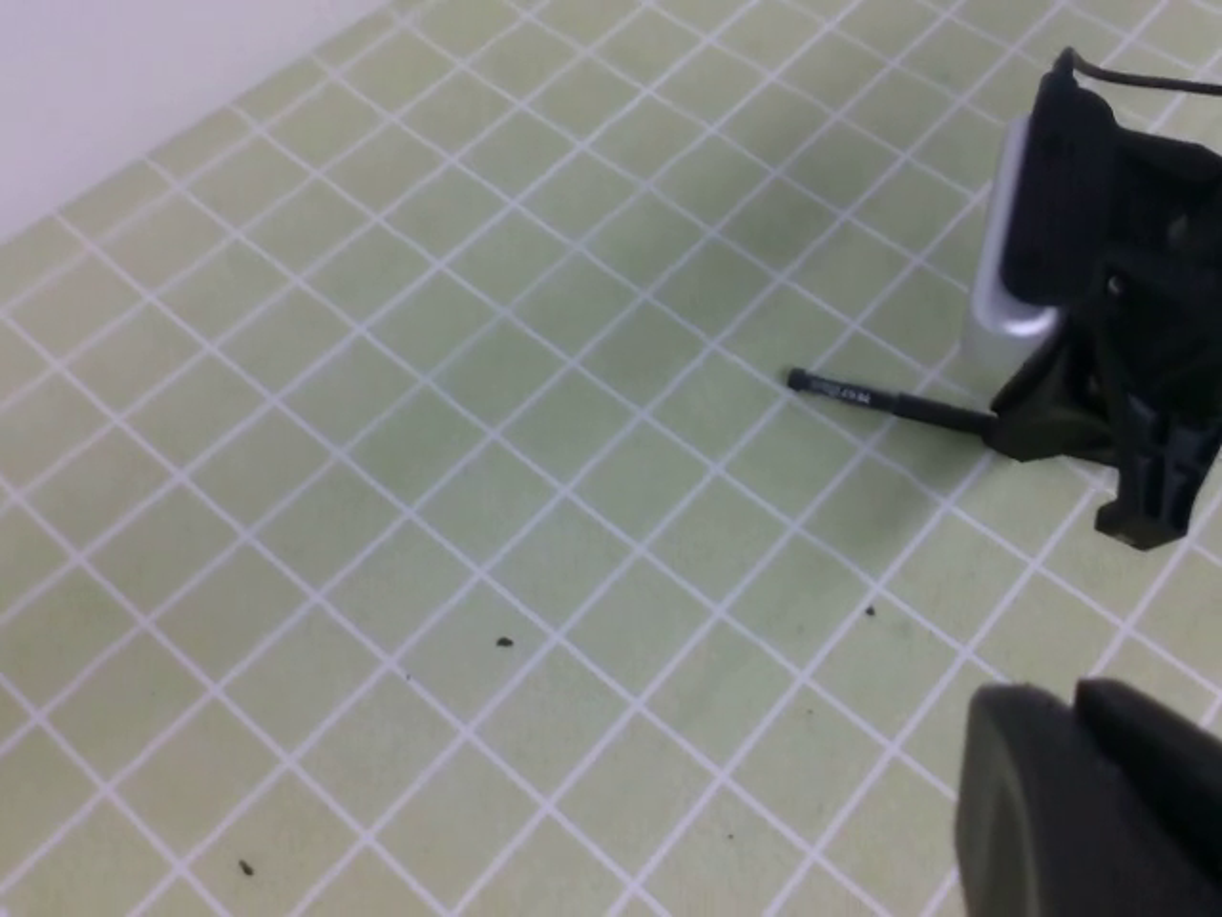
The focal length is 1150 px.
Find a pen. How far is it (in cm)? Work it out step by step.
Location: (888, 404)
Opposite edges: (787, 379), (992, 427)
Size in pixels = √((992 − 787)² + (427 − 379)²) = 211 px
Real size ≈ 8.5 cm
Distance from the camera = focal length × real size / size in pixels = 1150 × 8.5 / 211 = 46.3 cm
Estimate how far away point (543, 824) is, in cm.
40.0
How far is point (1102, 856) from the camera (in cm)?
7.8
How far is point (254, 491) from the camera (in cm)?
45.9
